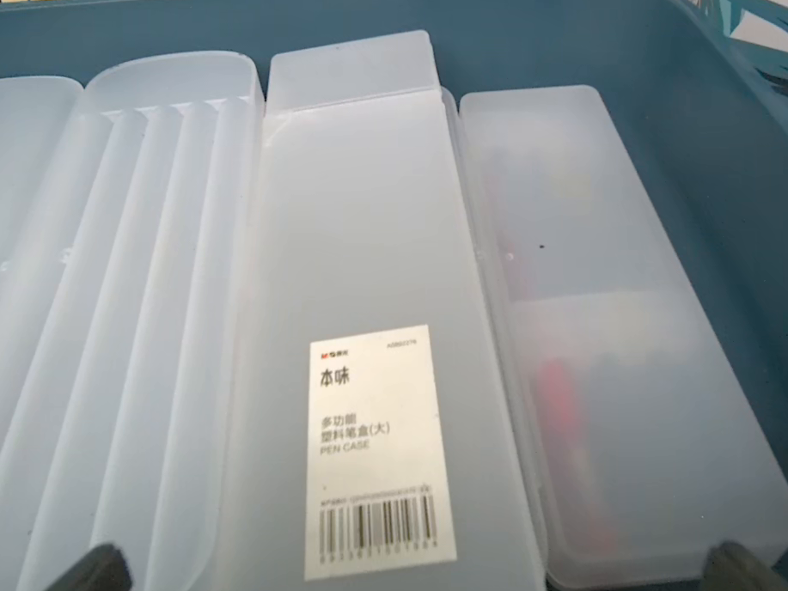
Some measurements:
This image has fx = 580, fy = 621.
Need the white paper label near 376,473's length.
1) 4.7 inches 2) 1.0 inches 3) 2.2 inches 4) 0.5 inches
3
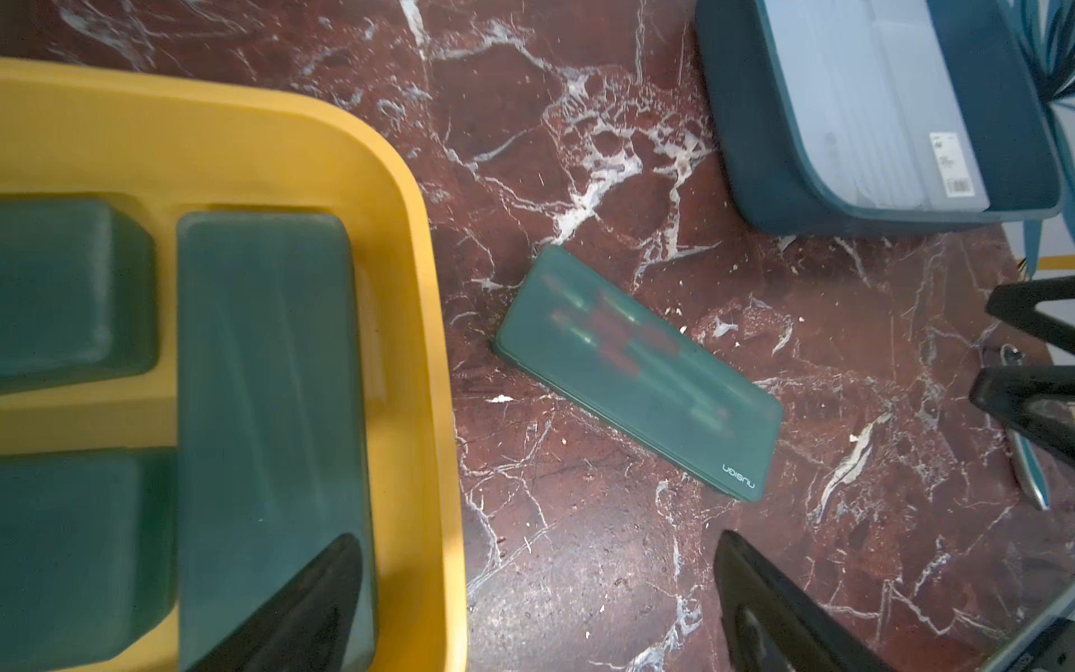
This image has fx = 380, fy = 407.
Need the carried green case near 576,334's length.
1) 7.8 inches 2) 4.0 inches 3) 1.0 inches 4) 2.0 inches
1
